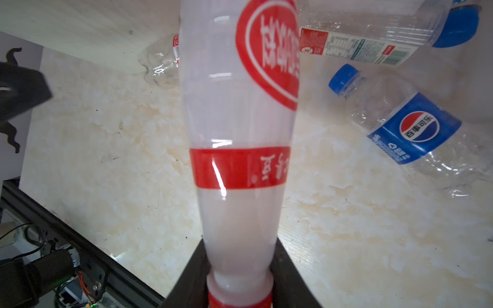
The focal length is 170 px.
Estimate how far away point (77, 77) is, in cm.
37.7
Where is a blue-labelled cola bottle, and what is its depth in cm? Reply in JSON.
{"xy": [408, 127], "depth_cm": 16.2}
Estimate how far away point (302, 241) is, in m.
0.242
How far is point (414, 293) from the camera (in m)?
0.205
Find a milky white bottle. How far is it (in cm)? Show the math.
Pixel: (237, 165)
Opposite edges: (190, 154), (290, 153)
Size in pixels = √((290 - 190)² + (154 - 153)²) = 100 px
Actual size ≈ 3.8 cm
Depth = focal length × actual size / size in pixels = 170 × 3.8 / 100 = 6.5 cm
